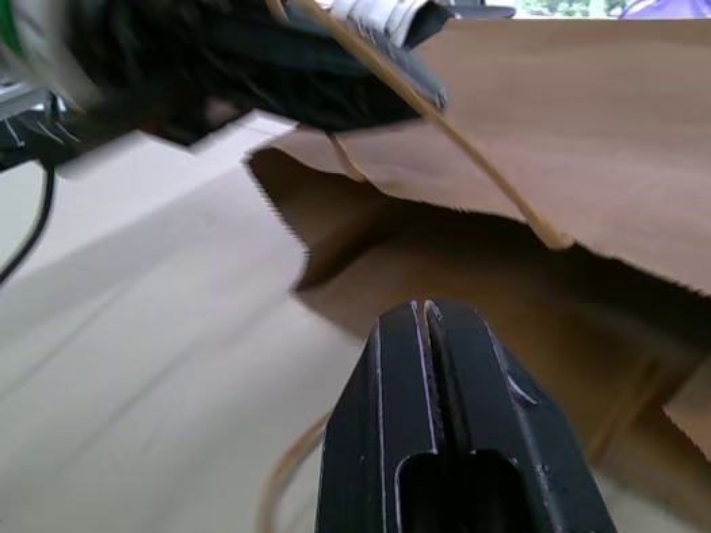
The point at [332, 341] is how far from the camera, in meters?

0.229 m

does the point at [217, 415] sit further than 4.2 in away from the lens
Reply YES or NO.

YES

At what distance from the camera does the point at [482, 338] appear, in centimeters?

7.5 cm

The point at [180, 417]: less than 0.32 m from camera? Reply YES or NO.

YES

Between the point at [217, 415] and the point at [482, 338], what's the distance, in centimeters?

16.1 cm

